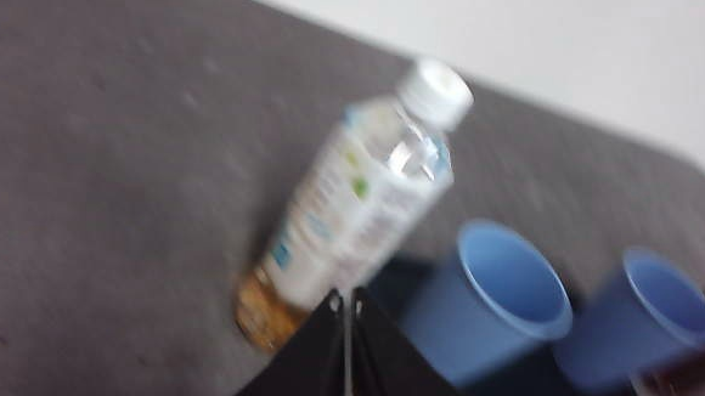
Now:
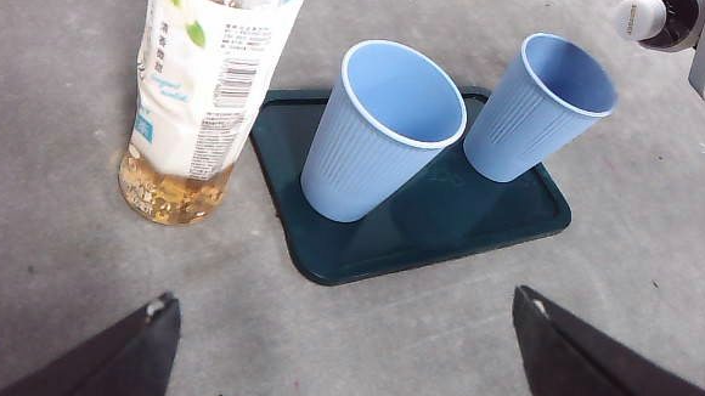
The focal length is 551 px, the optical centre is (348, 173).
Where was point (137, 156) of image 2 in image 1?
[264, 281]
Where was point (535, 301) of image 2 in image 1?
on the gripper
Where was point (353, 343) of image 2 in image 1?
out of view
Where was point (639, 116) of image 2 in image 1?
out of view
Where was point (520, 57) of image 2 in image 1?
[621, 268]
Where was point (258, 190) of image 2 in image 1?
hidden
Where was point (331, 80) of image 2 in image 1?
[432, 257]
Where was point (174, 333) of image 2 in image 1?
on the gripper
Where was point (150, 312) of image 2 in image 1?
on the gripper
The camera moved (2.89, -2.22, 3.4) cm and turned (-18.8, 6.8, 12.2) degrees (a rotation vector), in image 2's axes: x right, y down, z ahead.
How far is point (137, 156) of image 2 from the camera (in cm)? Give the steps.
Match in image 1: (264, 281)
Lens distortion: small
With the camera's turn undone = (264, 281) rotated by (18.8, -6.8, -12.2) degrees = (203, 123)
Disparity in x = 203 − 137 = 66 px
Pixels from centre = 203 − 348 = -145 px
Depth = (focal length × move right − pixels from centre × move ahead) / disparity = (551 × 2.89 − (-145) × 3.4) / 66 = (1592.39 − (-493)) / 66 = 2085.39 / 66 = 31.6 cm
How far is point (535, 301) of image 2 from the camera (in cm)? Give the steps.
Match in image 1: it moves with the camera, so can't triangulate
Estimated depth ≈ 11.1 cm
